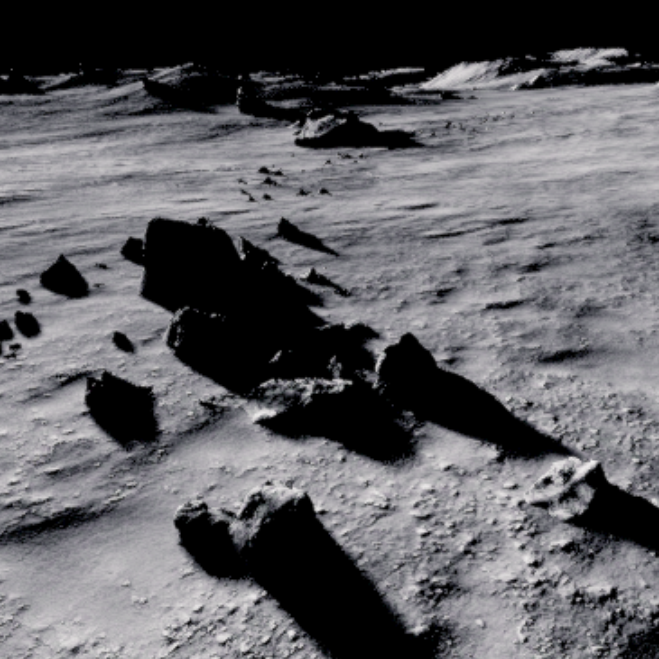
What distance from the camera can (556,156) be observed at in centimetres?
2662

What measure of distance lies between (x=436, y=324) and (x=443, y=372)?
1.96m

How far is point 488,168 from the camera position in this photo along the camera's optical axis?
23.7 metres

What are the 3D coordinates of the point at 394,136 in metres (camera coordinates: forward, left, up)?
(42.14, -4.70, 14.24)

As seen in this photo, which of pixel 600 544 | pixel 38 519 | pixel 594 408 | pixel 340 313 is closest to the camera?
pixel 600 544

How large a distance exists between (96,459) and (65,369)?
237 centimetres

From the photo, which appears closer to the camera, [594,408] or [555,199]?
[594,408]

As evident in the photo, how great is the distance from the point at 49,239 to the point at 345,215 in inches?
314

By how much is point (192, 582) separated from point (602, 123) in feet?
142

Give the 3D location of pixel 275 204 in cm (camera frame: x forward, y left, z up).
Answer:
(1820, 175, 400)

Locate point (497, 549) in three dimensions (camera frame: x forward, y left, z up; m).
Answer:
(4.05, -1.13, -1.49)

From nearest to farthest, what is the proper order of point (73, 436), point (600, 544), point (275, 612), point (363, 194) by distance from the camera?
point (275, 612), point (600, 544), point (73, 436), point (363, 194)

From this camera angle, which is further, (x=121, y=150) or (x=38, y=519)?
(x=121, y=150)

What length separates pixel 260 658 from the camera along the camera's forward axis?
325 cm

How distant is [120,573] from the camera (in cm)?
385

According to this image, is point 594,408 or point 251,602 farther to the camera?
point 594,408

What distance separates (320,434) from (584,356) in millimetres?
3630

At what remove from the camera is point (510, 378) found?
665 centimetres

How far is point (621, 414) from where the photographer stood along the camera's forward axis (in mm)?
5823

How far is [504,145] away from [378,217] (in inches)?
807

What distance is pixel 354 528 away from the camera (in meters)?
4.26

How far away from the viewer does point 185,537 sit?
4107 mm

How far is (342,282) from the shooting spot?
34.2 ft
